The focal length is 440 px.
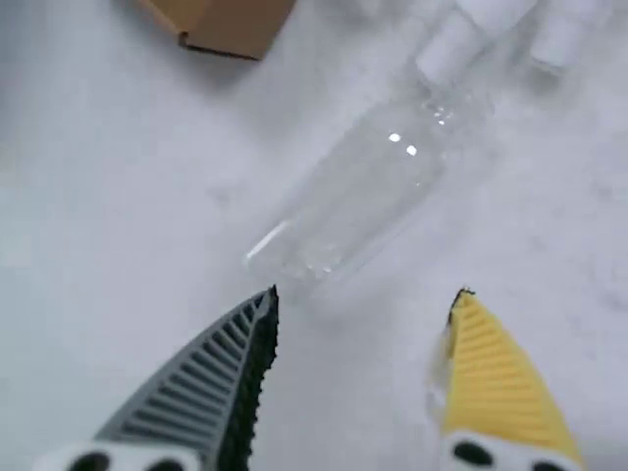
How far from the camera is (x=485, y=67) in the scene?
0.561 ft

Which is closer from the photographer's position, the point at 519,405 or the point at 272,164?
the point at 519,405

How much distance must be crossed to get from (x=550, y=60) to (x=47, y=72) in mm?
268

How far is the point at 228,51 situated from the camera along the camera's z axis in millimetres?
190

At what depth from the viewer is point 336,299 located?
0.217 metres

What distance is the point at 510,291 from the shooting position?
181mm

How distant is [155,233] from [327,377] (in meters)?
0.127

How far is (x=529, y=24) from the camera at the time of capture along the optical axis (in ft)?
0.529

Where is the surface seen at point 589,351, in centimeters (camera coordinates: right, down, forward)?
(10.6, 4.5, 17.3)

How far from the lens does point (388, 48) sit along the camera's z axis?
18.4 centimetres

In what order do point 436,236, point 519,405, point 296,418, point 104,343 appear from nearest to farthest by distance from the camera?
point 519,405 < point 436,236 < point 296,418 < point 104,343

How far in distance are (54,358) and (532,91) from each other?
1.111 ft

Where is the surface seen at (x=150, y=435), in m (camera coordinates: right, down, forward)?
(-0.030, 0.036, 0.080)

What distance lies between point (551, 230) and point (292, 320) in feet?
0.417

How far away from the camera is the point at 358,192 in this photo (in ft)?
0.662

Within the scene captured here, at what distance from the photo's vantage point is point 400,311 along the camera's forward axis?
203 mm

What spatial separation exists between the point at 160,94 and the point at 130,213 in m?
0.072

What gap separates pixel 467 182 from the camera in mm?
181

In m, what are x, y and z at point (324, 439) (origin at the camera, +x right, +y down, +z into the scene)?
(0.005, 0.107, 0.234)

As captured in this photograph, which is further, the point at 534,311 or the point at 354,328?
the point at 354,328

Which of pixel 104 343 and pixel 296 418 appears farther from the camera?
pixel 104 343

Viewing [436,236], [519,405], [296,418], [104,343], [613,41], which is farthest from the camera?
[104,343]

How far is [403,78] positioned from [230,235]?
0.383 ft
